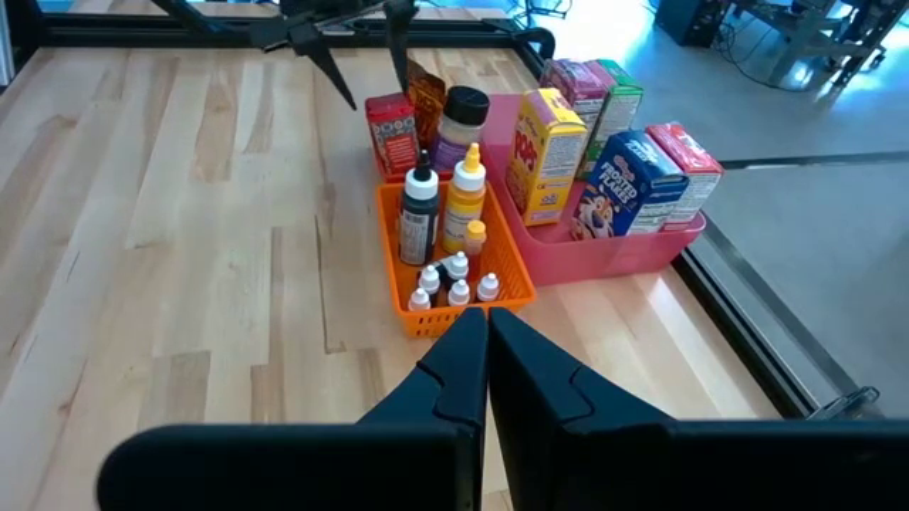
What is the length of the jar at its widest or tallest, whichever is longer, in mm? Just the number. 82
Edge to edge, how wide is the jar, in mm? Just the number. 42
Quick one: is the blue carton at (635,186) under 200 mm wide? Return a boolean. true
